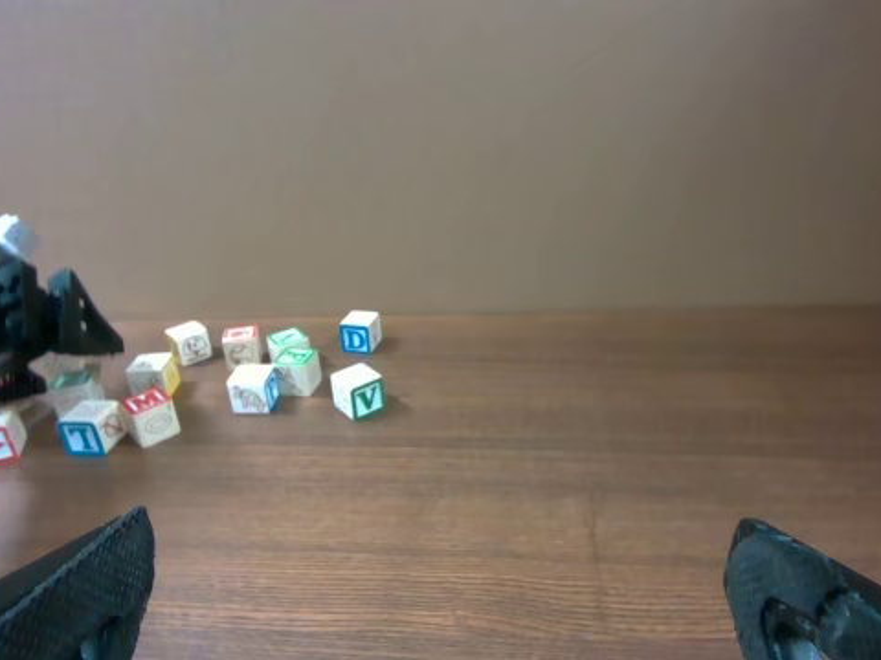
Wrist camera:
| approach-axis distance from the fingertips to the green-faced cube at pixel x=358, y=385 | 12.6 inches |
| required lateral move for the green-faced cube at pixel x=358, y=385 | Left |
| the pale whitish block at pixel x=296, y=363 approach depth from the jaw tips | 14.1 inches |
| the pale whitish block at pixel x=296, y=363 side-to-side offset relative to the gripper | 4.7 inches left |
